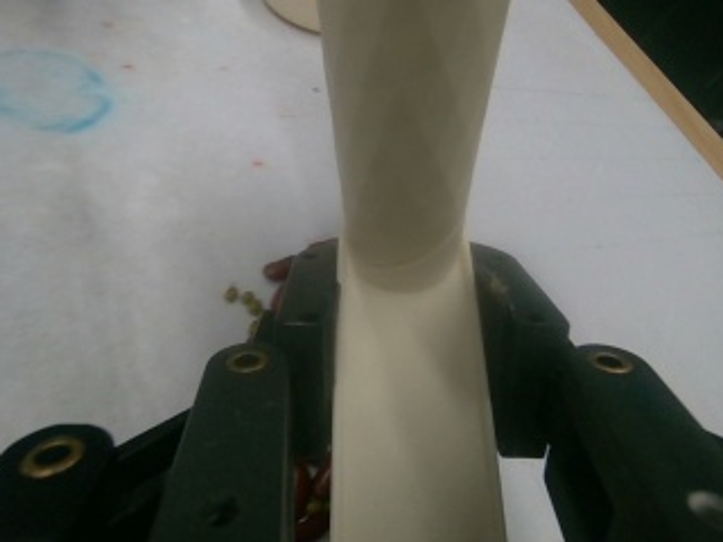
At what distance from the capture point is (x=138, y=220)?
0.170m

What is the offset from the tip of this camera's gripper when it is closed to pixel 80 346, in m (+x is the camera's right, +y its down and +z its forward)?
(-0.090, 0.015, 0.029)

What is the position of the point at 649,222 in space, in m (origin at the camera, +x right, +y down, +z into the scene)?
(0.161, -0.027, 0.274)

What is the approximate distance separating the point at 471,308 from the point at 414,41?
4.8 centimetres

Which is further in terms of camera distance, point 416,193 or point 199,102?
point 199,102

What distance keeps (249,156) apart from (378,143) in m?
0.138

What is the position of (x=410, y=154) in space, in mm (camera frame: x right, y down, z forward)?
(8, -18, 77)

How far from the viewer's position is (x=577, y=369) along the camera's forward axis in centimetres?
7.0

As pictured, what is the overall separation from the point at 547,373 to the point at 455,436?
0.058 ft

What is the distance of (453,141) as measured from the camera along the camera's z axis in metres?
0.076

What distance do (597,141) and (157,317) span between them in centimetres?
27.8

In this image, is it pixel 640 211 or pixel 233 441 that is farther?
pixel 640 211

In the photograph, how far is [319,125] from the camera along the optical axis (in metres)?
0.229

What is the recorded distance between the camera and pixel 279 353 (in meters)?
0.074

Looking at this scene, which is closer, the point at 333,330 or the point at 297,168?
the point at 333,330

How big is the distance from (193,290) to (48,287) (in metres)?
0.042

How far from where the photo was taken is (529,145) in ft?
0.910

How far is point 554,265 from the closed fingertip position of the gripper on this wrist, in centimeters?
14.2

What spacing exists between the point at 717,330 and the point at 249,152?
0.780ft

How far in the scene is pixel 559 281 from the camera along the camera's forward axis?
22.2 centimetres

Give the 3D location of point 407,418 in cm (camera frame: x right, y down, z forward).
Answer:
(0.7, 2.4, 7.9)

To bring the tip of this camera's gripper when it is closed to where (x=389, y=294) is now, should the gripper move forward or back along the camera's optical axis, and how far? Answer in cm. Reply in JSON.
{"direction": "back", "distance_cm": 1.8}

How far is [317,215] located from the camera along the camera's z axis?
0.647 feet

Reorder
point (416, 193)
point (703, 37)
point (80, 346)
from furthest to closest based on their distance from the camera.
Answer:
point (703, 37), point (80, 346), point (416, 193)

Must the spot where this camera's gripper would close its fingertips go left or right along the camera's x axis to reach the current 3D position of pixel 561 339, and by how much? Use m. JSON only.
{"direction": "right", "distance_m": 0.023}

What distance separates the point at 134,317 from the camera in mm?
151

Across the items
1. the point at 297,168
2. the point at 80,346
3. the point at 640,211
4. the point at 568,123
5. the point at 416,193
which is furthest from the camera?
the point at 568,123
